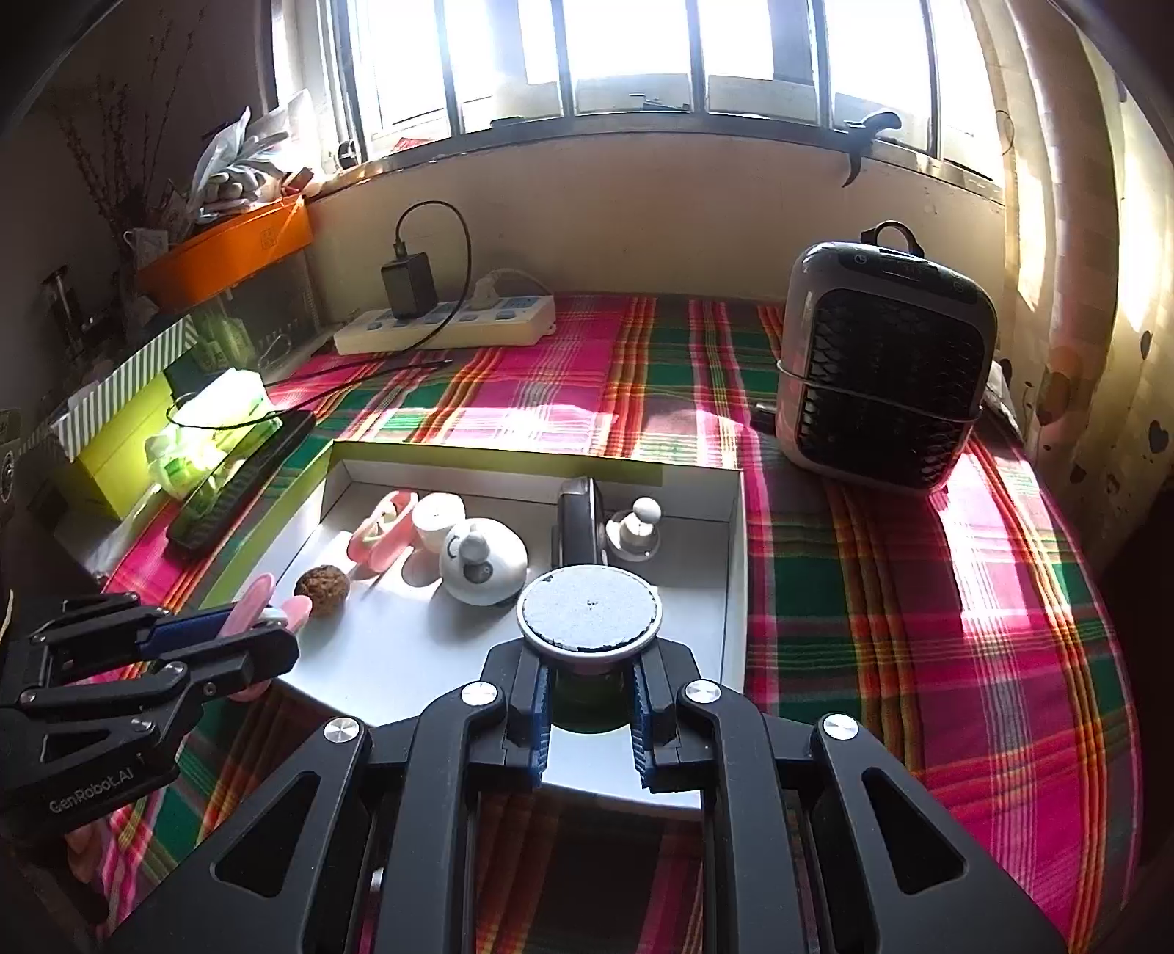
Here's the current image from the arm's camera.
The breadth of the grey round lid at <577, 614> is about 3.3 centimetres.
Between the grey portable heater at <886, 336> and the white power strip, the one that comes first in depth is the grey portable heater.
